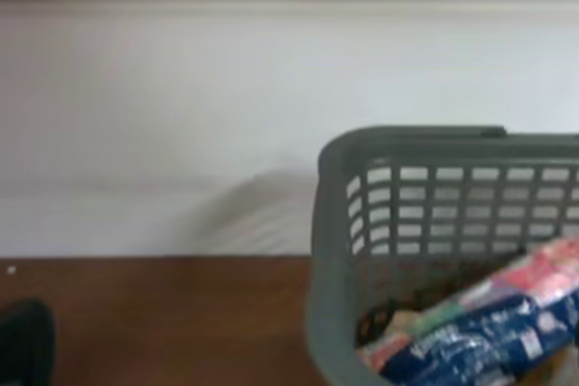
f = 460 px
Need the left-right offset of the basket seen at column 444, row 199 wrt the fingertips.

Roughly 10.3 cm to the right for the basket.

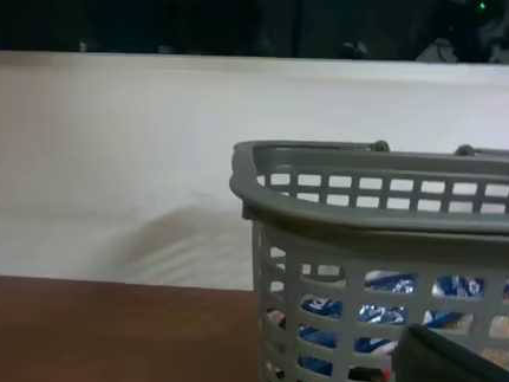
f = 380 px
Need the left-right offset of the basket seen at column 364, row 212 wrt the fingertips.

Roughly 8.0 cm to the right for the basket.

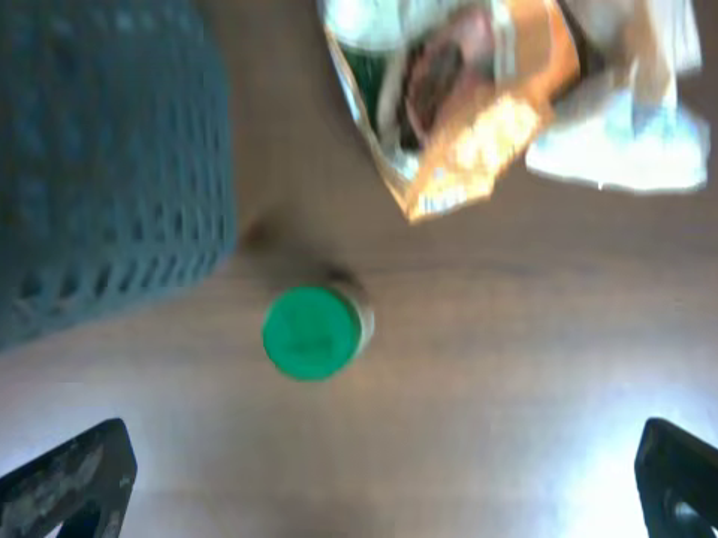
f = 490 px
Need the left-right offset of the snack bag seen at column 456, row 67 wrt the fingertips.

Roughly 3.1 cm to the right for the snack bag seen at column 456, row 67.

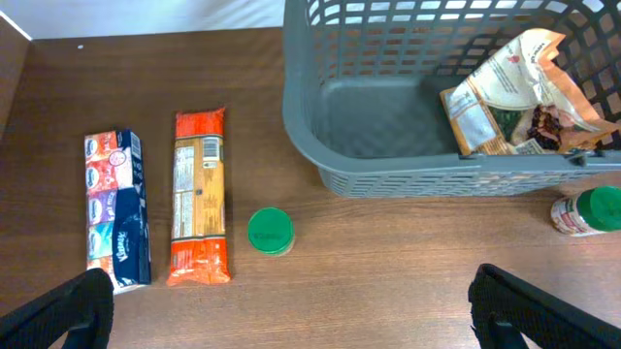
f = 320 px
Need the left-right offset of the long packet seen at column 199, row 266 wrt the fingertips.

Roughly 17.4 cm to the left for the long packet seen at column 199, row 266.

